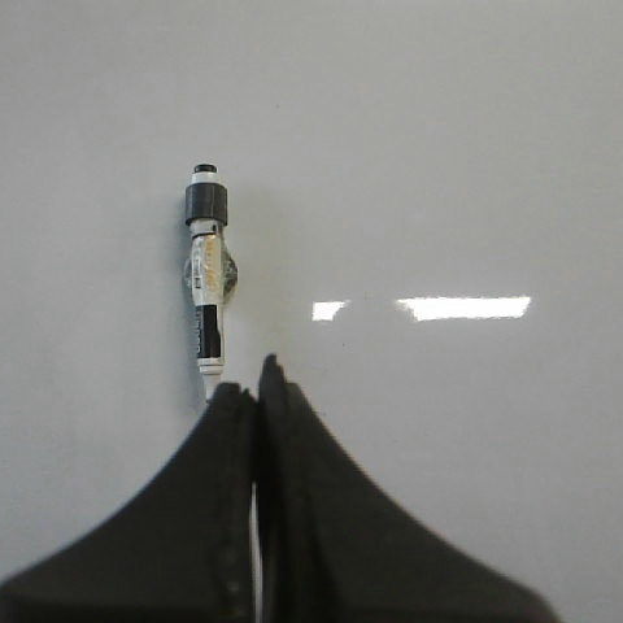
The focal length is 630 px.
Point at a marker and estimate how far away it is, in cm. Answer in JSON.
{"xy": [207, 279], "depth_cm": 34.7}
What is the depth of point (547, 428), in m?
0.359
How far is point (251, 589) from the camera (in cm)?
6.6
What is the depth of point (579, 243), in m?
0.373
